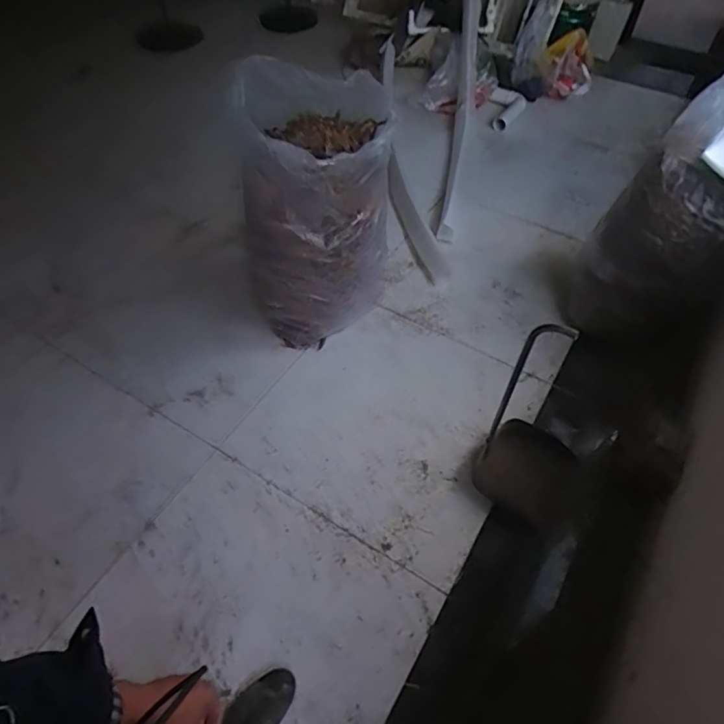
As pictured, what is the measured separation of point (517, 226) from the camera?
2220mm

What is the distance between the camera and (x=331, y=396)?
1672 mm

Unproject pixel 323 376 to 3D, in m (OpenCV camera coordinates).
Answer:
(-0.127, 0.048, 1.710)

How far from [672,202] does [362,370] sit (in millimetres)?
1034

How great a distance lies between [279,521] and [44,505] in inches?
26.15

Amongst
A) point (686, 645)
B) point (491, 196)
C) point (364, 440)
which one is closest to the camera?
point (686, 645)

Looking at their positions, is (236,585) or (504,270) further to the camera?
(504,270)

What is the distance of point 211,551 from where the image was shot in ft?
4.550

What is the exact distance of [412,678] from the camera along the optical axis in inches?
47.81

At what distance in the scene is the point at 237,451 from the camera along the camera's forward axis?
1.565 m

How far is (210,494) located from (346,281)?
0.745 meters

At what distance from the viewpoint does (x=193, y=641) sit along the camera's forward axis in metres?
1.258

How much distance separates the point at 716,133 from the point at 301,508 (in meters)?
1.502

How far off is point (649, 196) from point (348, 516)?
1296mm

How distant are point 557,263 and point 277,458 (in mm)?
1322

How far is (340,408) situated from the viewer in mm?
1653

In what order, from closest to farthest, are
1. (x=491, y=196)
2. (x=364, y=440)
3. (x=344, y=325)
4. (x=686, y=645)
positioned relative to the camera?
(x=686, y=645)
(x=364, y=440)
(x=344, y=325)
(x=491, y=196)

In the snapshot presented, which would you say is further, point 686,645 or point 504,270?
point 504,270

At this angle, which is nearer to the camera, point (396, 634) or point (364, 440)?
point (396, 634)

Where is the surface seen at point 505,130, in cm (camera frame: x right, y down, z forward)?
(70.9, -115.0, 257.8)

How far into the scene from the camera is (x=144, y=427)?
5.328ft

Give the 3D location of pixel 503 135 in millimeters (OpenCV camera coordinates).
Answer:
(695, -1112, 2551)

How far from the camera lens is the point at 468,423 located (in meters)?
1.636
